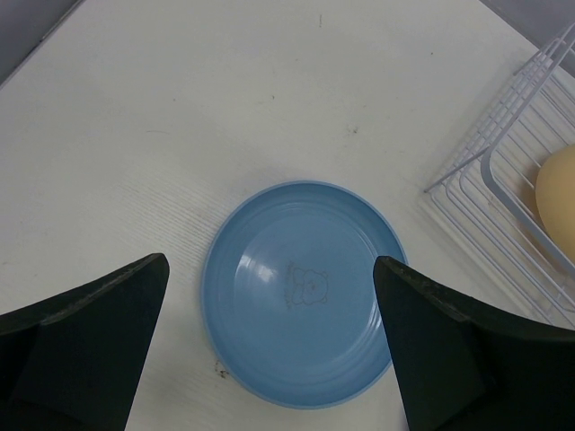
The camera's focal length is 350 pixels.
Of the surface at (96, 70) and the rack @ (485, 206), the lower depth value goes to the surface at (96, 70).
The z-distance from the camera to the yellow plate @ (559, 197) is 37.2 centimetres.
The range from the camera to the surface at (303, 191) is 33.2 centimetres.
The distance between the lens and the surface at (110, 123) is 31.0 centimetres.
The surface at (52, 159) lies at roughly 29.2 centimetres from the camera.
